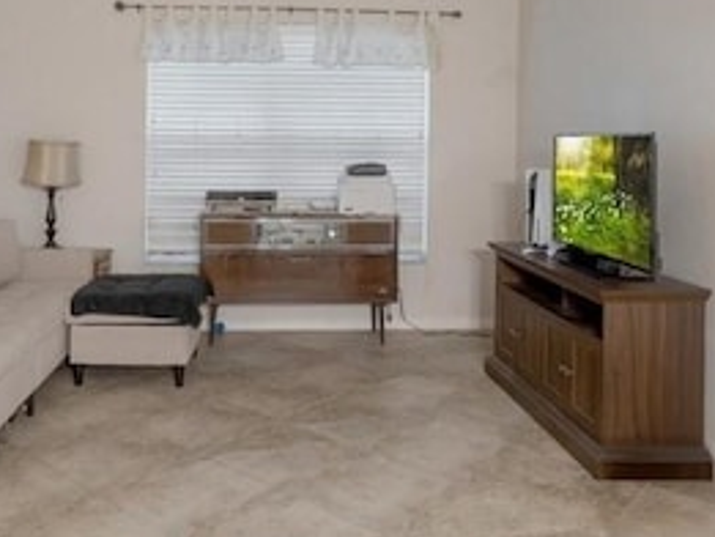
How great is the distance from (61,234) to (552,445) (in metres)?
3.23

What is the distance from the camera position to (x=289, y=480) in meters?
2.95

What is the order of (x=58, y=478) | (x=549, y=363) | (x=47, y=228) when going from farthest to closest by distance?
(x=47, y=228) → (x=549, y=363) → (x=58, y=478)

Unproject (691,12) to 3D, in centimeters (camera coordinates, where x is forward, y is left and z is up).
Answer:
(317, -138, 108)

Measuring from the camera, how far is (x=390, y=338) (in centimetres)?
505

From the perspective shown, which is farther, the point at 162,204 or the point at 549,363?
the point at 162,204

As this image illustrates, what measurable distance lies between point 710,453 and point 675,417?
0.23 meters

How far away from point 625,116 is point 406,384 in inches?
67.9

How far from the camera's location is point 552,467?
10.3ft

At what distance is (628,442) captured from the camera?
308cm

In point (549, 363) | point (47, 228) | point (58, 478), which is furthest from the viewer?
point (47, 228)

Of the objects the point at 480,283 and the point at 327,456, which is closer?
the point at 327,456

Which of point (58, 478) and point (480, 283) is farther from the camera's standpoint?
point (480, 283)

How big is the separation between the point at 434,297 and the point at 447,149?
997mm

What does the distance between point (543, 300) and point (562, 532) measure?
1.35 metres

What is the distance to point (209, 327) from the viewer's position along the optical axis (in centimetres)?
485

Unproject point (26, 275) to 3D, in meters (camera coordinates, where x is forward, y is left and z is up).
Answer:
(4.26, 1.90, -0.03)

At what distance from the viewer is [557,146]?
12.4 ft

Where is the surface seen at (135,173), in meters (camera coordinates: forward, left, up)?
(4.83, 1.45, 0.62)

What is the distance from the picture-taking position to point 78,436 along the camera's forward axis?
128 inches

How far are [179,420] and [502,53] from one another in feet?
10.4

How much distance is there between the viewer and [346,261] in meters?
4.66

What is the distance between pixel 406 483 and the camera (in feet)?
9.72
